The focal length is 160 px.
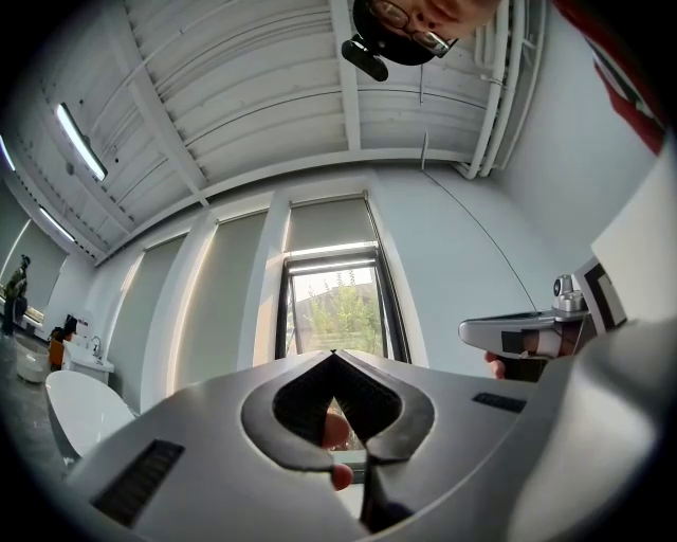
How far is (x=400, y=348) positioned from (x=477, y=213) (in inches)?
44.77

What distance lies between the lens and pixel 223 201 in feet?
4.57

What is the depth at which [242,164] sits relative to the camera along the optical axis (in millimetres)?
1302

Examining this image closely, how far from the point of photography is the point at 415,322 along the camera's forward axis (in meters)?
0.66

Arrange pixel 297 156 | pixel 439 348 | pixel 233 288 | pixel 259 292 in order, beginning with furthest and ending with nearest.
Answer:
pixel 297 156 > pixel 233 288 > pixel 259 292 > pixel 439 348

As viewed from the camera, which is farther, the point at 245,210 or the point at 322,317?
the point at 245,210

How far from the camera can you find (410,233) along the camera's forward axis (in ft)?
2.90

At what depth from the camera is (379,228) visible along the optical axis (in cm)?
116.5

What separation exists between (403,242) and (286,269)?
819 millimetres

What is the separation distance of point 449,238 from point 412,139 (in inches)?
42.65

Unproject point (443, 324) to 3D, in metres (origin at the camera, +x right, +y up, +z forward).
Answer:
(0.472, -0.230, 0.601)

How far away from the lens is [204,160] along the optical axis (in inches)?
45.85

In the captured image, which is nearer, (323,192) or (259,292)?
(259,292)

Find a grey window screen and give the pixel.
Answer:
(331, 223)

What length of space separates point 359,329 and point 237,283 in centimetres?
96.5

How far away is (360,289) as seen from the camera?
1.21 m

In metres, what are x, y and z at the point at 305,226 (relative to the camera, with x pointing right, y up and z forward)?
(-0.255, 0.385, 1.298)

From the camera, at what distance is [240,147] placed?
3.793 feet
